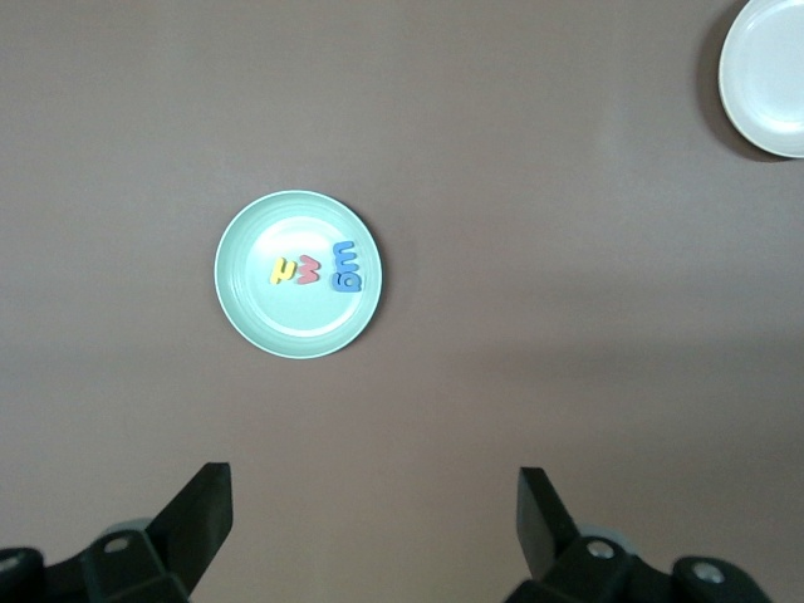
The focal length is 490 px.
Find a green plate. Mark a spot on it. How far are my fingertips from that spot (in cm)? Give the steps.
Where the fingertips would meet: pixel (375, 490), depth ≈ 16.4 cm
Green plate: pixel (295, 329), depth ≈ 60.4 cm
Ahead = object depth − fingertip depth = 60.4 − 16.4 = 44.0 cm
Right of the fingertips ≈ -12.6 cm
Down from the fingertips ≈ -3.4 cm
Distance = √(ahead² + right² + down²) = √(44.0² + (-12.6)² + (-3.4)²) = 45.9 cm
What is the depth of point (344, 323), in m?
0.595
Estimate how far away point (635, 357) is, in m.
0.603
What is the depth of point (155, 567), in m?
0.099
